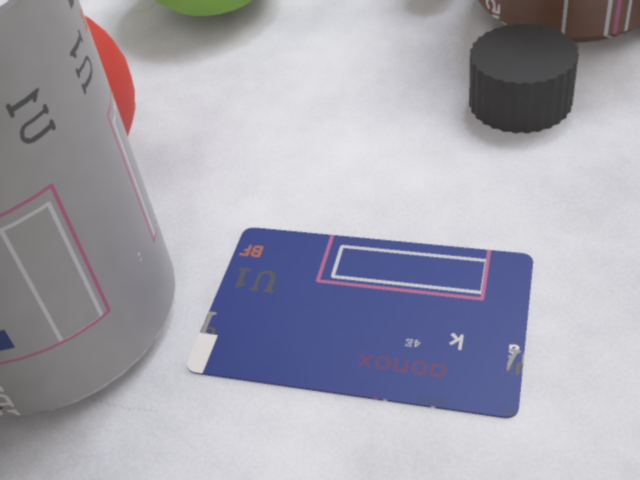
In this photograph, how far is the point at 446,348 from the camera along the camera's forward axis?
216 mm

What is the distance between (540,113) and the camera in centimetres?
26.7

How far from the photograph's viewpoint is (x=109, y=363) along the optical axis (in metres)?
0.212

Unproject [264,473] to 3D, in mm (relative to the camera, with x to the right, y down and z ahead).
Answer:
(-13, 55, 198)

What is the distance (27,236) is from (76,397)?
0.054m

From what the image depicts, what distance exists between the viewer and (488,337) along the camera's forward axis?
0.217 metres

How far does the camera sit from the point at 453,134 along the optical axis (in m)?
0.276

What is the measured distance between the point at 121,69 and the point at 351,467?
143 mm

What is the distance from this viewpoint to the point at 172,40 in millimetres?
338

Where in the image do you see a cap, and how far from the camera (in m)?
(522, 77), 0.261 m

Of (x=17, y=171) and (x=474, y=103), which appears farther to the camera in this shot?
(x=474, y=103)

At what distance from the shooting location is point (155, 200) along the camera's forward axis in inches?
10.65

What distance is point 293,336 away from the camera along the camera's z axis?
22.4 centimetres

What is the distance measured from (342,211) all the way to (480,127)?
5.8cm

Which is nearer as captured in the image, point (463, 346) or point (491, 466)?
point (491, 466)

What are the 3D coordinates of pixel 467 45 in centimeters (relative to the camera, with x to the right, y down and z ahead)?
(5.5, -7.2, 31.1)

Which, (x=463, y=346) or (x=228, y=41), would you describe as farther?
(x=228, y=41)

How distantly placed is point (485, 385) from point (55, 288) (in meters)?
0.105
